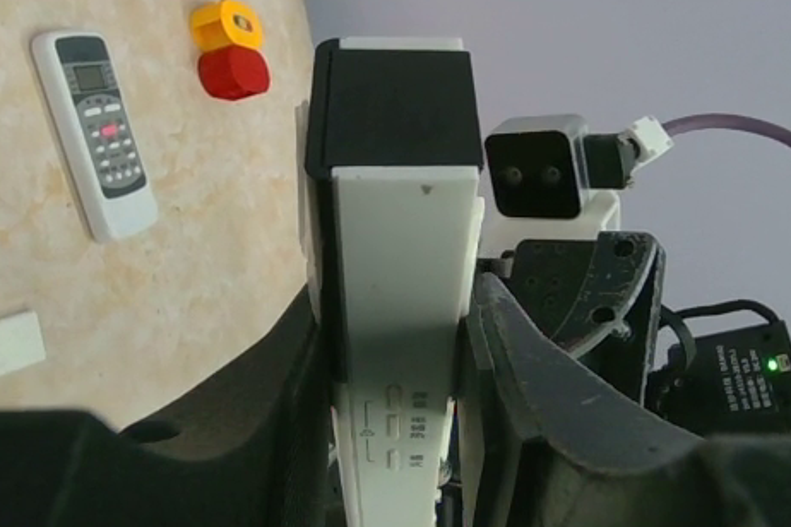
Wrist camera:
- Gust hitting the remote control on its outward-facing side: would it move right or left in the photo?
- Right.
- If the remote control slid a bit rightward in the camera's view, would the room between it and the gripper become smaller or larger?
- Smaller.
